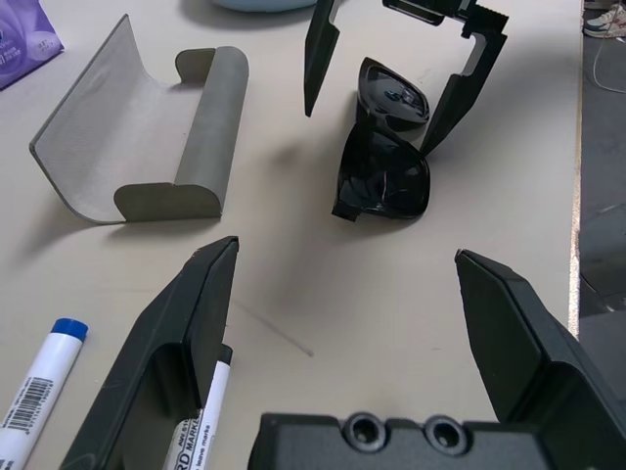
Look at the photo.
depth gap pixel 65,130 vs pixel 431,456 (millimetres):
157
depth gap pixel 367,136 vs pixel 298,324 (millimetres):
49
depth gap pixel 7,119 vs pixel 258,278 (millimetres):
105
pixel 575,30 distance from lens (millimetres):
340
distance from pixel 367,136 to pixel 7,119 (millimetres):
291
